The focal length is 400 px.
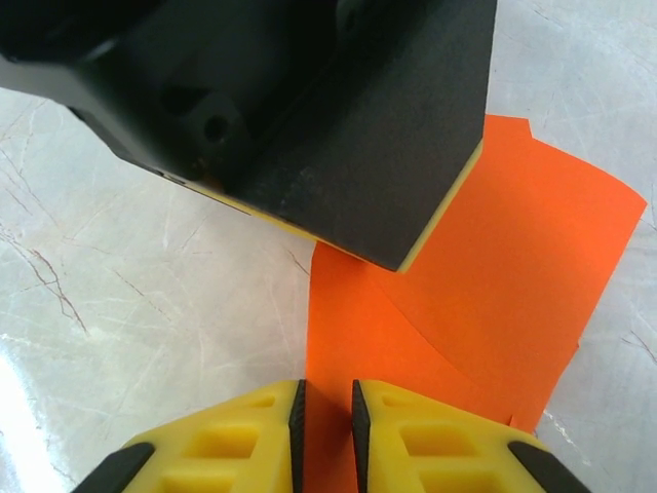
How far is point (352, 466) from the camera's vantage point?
10.6 cm

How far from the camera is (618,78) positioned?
0.185m

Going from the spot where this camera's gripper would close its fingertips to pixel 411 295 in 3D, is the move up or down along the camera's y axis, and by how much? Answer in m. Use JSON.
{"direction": "up", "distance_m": 0.020}

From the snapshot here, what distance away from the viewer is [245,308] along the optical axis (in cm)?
12.3

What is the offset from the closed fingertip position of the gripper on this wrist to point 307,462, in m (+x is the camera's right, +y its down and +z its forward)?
(-0.006, 0.021, 0.011)

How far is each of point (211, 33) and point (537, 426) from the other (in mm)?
132

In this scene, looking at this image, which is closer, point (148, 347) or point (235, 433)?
point (235, 433)

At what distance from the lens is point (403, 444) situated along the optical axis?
0.204 ft

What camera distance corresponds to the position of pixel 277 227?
13.5cm

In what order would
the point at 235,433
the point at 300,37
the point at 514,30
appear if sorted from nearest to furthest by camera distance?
the point at 300,37, the point at 235,433, the point at 514,30

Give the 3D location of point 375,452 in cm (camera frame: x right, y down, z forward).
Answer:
(0.8, 3.2, 6.3)

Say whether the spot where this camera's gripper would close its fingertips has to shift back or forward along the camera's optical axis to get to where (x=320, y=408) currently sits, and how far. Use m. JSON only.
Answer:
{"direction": "forward", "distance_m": 0.019}

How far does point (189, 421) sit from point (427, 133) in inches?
2.49

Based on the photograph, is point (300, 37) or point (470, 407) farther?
point (470, 407)

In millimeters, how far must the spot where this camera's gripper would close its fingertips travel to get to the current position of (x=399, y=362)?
34

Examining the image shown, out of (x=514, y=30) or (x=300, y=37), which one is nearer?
(x=300, y=37)

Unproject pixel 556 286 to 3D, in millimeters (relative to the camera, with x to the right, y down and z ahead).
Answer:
(78, 13, 134)

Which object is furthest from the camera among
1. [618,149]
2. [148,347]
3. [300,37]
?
[618,149]

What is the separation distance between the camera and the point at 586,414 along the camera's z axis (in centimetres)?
12.2

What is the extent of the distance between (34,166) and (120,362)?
7.4 cm

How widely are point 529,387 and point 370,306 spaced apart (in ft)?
0.176

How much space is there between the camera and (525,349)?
125 mm

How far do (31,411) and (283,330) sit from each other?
70 mm

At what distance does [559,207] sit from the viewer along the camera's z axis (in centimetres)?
14.6

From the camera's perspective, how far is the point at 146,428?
10.7cm

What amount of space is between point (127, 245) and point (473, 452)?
0.112m

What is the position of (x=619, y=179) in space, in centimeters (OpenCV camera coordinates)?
(11.9, -2.8, 16.1)
